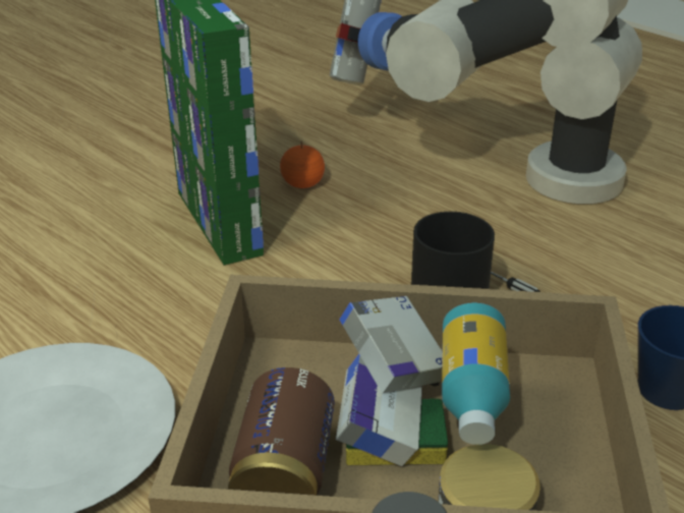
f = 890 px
[request] Please report the distance between the lens and the cup seen at (682, 339). In inches, please. Digits only.
[reply] 35.2
[request] Need depth of the box seen at (379, 416) from the camera. In inches, please. Digits only.
[reply] 31.2
[request] Can you tell if the plate seen at (46, 431) is closer to the camera than pixel (610, 191)?
[reply] Yes
[request] Is the camera more than 50 in away from the jar seen at (283, 434)?
[reply] No
[request] Give me the range from the camera to pixel (160, 135). In inches, please. Digits only.
[reply] 54.1
[request] I'd like to know the distance between pixel (682, 8) and the plate seen at (46, 431). In inches, please. Digits only.
[reply] 62.3
